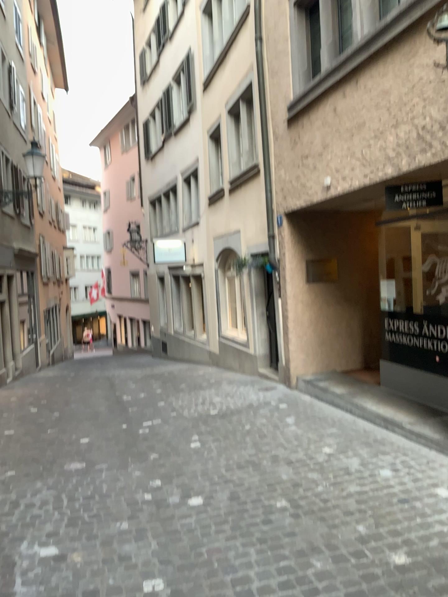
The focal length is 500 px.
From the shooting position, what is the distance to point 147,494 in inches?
150

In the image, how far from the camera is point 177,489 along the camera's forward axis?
3.87 metres

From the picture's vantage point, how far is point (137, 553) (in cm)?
296

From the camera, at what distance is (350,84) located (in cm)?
493

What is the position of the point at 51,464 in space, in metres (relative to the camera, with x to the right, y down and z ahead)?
(-1.57, 1.52, 4.54)

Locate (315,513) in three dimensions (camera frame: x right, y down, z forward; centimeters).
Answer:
(59, 142, 330)

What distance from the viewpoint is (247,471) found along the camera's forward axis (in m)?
4.13

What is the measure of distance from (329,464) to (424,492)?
2.71 ft

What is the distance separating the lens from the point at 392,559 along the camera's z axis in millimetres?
2693

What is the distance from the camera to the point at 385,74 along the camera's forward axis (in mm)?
4496

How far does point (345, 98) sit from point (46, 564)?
4.66m

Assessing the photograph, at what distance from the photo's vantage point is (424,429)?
4715 millimetres

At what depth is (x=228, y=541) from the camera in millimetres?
3043

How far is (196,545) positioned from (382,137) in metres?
3.71

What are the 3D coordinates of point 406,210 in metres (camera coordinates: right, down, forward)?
(1.76, -0.84, 4.88)
